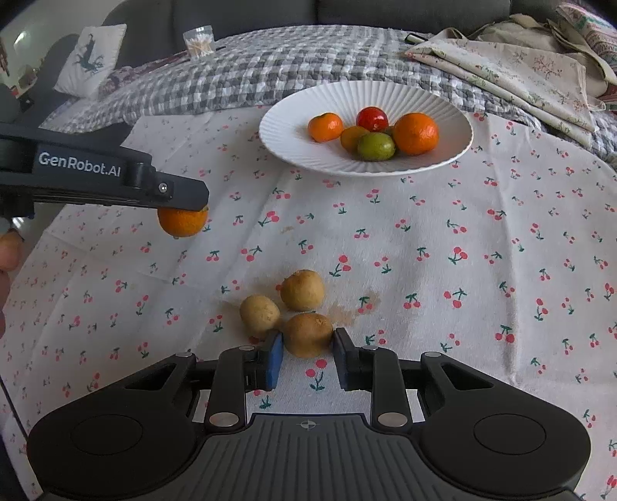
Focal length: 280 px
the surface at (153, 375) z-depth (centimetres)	7.5
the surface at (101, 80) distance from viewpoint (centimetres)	79.5
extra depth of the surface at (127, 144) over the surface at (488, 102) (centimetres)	13.9
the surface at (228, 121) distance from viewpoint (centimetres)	37.6
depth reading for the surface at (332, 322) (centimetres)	17.7
